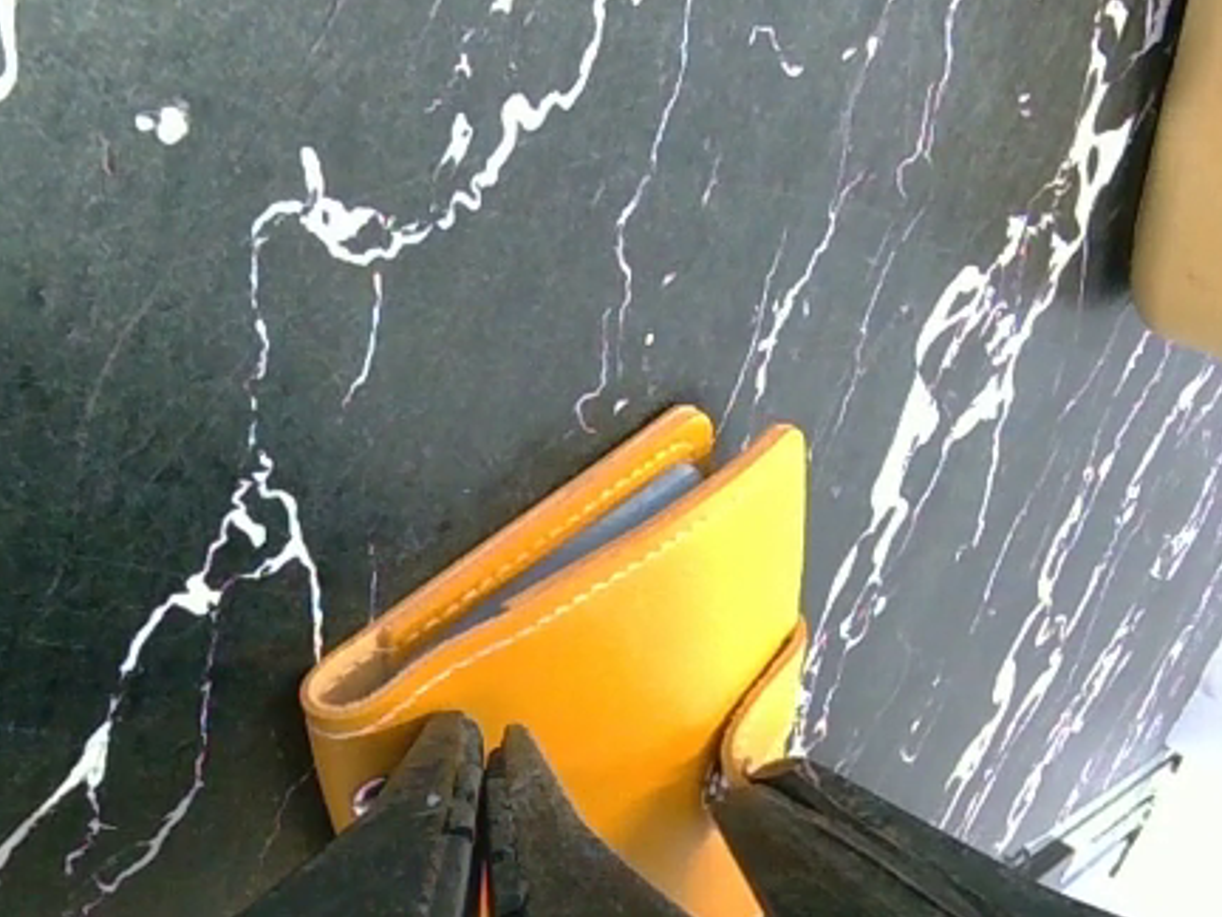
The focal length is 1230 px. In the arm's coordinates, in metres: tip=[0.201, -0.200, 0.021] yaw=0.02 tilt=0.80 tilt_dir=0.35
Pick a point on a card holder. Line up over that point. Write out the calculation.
Card holder: at (609, 641)
Where the gripper would land: (418, 693)
Offset right in the picture ≈ 0.021 m
Offset up in the picture ≈ 0.006 m
Picture right, in the arm's axes = (cos(yaw), sin(yaw)) = (cos(0.02), sin(0.02)) = (1.000, 0.020)
Picture up, in the arm's axes = (-sin(yaw), cos(yaw)) = (-0.020, 1.000)
Move = offset right × picture right + offset up × picture up = 0.021 × (1.000, 0.020) + 0.006 × (-0.020, 1.000) = (0.021, 0.006) m
New position = tip + move = (0.201, -0.200) + (0.021, 0.006) = (0.222, -0.194) m
Distance to move = √(0.021² + 0.006²) = 0.022 m
Lined up to begin with (within 0.02 m)? 0.022 ≥ 0.02, so no
